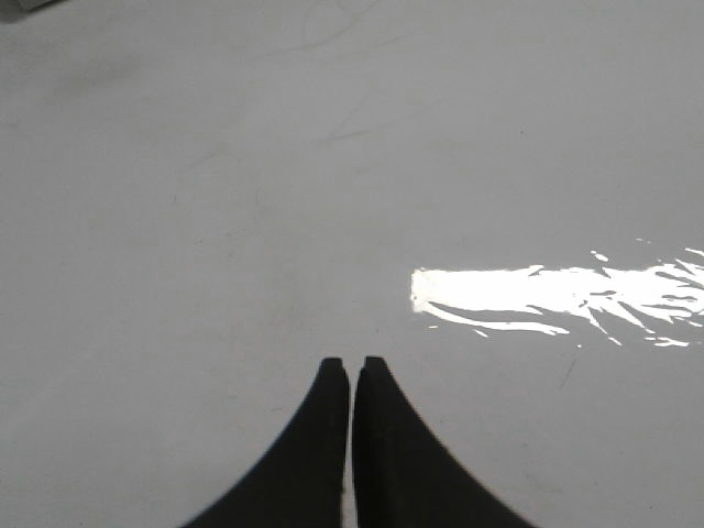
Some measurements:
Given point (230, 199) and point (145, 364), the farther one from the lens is point (230, 199).
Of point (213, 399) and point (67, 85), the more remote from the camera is point (67, 85).
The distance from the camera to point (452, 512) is 6.4 cm.
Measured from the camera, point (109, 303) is 27.5 cm away.
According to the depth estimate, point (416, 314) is 26.4 cm from the camera.
